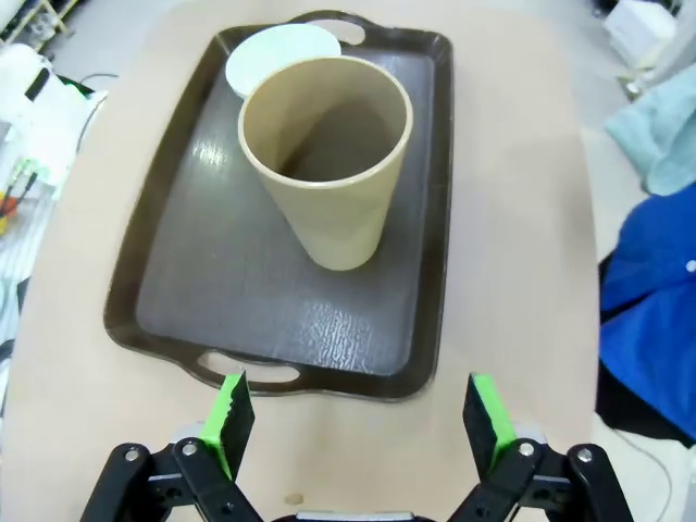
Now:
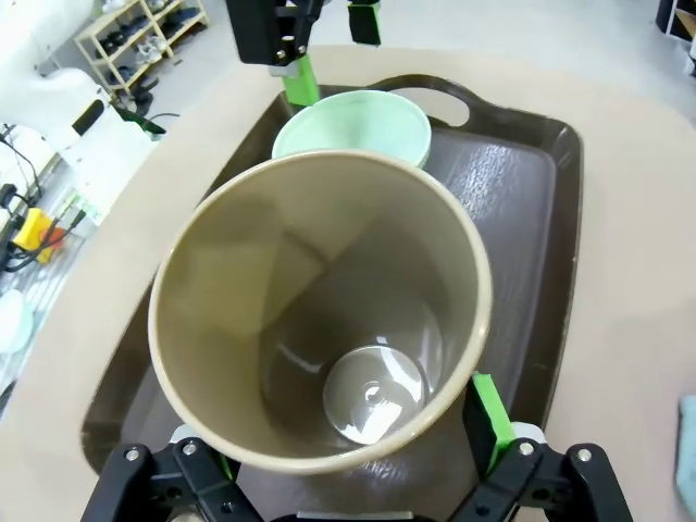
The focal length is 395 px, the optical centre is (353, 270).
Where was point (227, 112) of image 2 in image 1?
[166, 58]
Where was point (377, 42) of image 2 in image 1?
out of view
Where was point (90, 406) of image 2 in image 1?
[109, 295]
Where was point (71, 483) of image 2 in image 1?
[94, 381]
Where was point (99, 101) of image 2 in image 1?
[45, 69]
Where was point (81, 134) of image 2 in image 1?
[32, 100]
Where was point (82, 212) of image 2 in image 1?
[34, 174]
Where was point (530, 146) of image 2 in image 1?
[413, 52]
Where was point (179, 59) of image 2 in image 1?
[72, 31]
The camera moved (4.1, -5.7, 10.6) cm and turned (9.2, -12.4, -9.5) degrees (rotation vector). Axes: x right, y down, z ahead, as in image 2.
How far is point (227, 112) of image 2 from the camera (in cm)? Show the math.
Match in image 1: (166, 58)
Lens distortion: too large to triangulate
Estimated depth ≈ 41.8 cm
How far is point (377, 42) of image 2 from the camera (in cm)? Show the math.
Match in image 1: out of view, so can't triangulate
Estimated depth ≈ 28.1 cm
